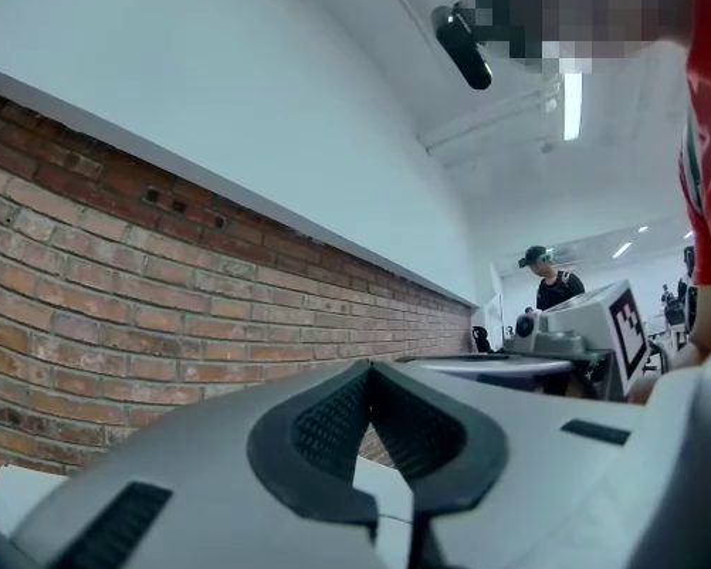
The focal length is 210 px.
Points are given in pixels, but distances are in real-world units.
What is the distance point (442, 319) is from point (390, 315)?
36.27 inches

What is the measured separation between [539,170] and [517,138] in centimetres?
91.6

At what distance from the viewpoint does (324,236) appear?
2.514ft

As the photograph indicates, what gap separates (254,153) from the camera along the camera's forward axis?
0.51 metres

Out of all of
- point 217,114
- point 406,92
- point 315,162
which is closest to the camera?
point 217,114

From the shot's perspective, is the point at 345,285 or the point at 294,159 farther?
the point at 345,285

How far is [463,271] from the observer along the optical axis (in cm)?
226.5

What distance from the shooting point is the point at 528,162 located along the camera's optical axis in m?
2.18

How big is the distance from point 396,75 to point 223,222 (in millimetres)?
2010

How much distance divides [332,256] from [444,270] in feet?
3.76

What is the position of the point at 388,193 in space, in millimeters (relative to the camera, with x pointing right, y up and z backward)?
(176, 492, -1087)

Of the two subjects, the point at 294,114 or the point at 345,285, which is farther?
the point at 345,285

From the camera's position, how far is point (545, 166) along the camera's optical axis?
7.135 ft

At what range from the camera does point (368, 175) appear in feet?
3.14

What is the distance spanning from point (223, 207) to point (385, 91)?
167.3 centimetres

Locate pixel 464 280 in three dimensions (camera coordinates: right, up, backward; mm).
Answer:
(1237, 28, -2270)

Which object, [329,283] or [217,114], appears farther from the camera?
[329,283]

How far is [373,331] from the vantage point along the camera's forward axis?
1075 millimetres

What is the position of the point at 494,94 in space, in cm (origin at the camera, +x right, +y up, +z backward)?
(139.8, 188.3, -140.9)

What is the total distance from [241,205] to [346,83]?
3.312ft

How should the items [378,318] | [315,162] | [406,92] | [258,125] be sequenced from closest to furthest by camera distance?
[258,125]
[315,162]
[378,318]
[406,92]

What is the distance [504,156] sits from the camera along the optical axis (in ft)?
7.14

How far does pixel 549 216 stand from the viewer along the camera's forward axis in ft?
8.18
